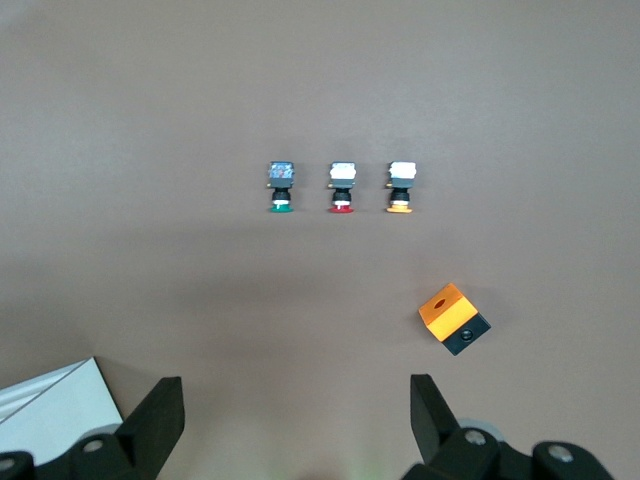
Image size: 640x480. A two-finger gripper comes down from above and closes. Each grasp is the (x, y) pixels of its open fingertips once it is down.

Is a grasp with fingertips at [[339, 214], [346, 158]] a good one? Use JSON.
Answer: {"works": true}

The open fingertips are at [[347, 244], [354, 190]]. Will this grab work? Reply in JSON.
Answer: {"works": false, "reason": "finger_hits_object"}

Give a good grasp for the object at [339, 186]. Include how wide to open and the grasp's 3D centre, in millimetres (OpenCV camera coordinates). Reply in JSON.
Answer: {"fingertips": [[325, 185], [359, 187]], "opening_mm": 53, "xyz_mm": [30, -86, 608]}

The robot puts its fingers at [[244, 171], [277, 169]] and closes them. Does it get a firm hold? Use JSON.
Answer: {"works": false, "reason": "finger_hits_object"}

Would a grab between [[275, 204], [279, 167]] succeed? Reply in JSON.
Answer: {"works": false, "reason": "too_narrow"}

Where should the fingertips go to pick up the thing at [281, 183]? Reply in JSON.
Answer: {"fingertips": [[266, 186], [301, 186]]}

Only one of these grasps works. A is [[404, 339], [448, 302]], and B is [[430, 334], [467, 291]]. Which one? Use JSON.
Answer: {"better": "B", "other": "finger_hits_object"}

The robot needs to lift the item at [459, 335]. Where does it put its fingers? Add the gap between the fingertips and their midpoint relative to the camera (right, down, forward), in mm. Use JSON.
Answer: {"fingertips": [[431, 337], [477, 301]], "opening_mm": 90, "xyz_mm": [203, 120, 595]}

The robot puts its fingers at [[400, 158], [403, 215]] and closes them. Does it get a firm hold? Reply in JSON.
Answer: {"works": true}

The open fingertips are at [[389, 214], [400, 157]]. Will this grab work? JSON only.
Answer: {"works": true}

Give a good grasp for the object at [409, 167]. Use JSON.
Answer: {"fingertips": [[384, 187], [417, 187]]}

